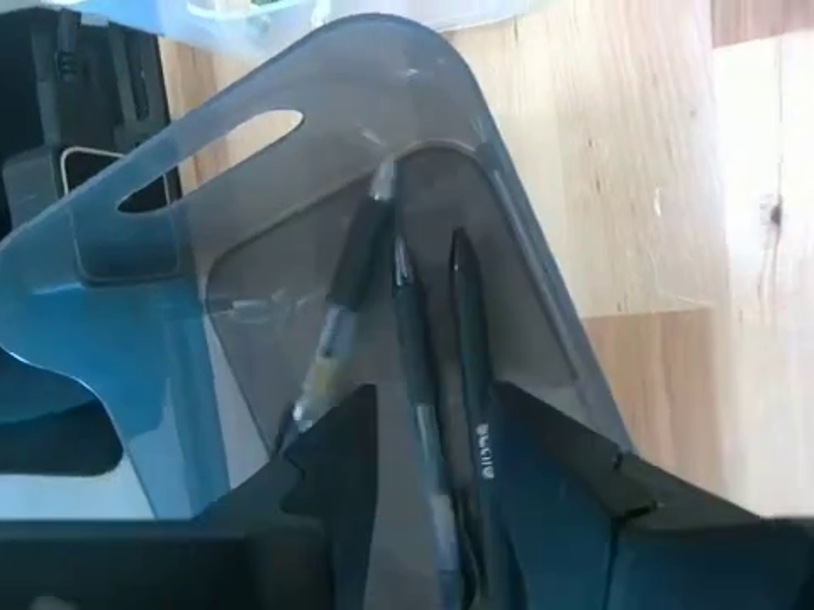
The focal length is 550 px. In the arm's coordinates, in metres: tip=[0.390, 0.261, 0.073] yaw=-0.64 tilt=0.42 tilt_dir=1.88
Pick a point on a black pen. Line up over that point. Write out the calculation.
Black pen: pixel (465, 268)
Where the gripper would land: (497, 336)
Gap right in the image ≈ -0.010 m
Gap up in the image ≈ 0.022 m
Image right, in the arm's axes = (cos(yaw), sin(yaw)) = (cos(-0.64), sin(-0.64)) = (0.802, -0.597)
Image up, in the arm's axes = (-sin(yaw), cos(yaw)) = (0.597, 0.802)
Move = gap right * image right + gap up * image up = -0.010 * (0.802, -0.597) + 0.022 * (0.597, 0.802) = (0.005, 0.024) m
New position = tip + move = (0.390, 0.261) + (0.005, 0.024) = (0.395, 0.285) m
Length of the move = sqrt(0.005^2 + 0.024^2) = 0.025 m
Lined up before moving (within 0.02 m)? 0.025 >= 0.02, so no
